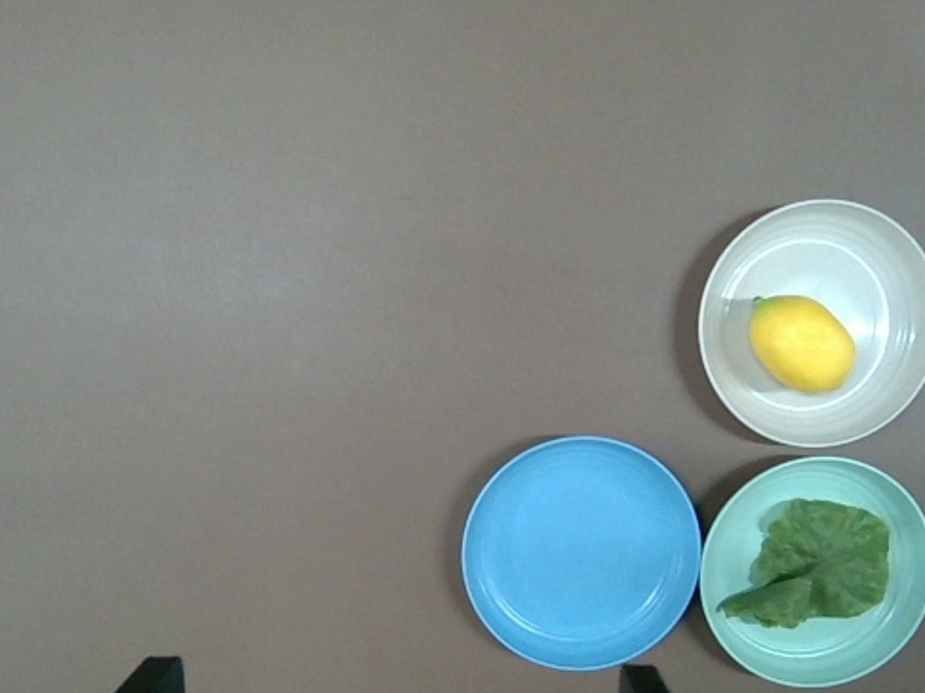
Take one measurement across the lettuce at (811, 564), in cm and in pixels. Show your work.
Real span ≈ 11.1 cm
Edge pixels: (756, 560), (887, 570)
Apparent span = √((887 - 756)² + (570 - 560)²) = 131 px
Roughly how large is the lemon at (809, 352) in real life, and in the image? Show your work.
Real span ≈ 9.5 cm
Edge pixels: (757, 299), (841, 384)
Apparent span = √((841 - 757)² + (384 - 299)²) = 120 px
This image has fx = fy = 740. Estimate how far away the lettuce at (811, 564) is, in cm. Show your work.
Depth = focal length · real span / apparent span = 740 · 11.1 / 131 = 62.7 cm
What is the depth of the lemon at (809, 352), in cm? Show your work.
Depth = focal length · real span / apparent span = 740 · 9.5 / 120 = 58.6 cm
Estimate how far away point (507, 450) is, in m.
0.63
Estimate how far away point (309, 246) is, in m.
0.61
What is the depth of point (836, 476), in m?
0.62
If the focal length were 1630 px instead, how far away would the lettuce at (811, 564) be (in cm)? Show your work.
Depth = focal length · real span / apparent span = 1630 · 11.1 / 131 = 138.1 cm
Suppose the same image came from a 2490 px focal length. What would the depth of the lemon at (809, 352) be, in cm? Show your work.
Depth = focal length · real span / apparent span = 2490 · 9.5 / 120 = 197.1 cm
